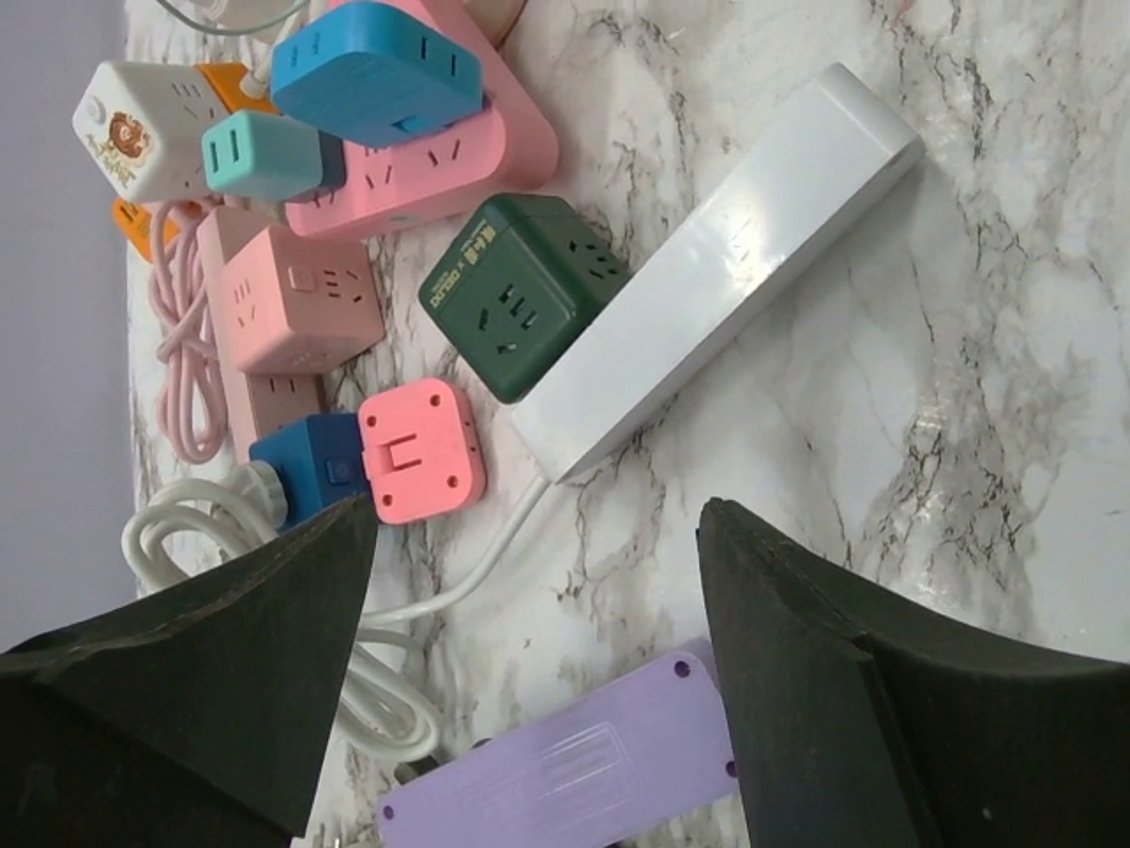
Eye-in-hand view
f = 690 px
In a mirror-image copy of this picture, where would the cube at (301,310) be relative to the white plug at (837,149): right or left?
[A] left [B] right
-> B
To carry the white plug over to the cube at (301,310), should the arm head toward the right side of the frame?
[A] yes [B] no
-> B
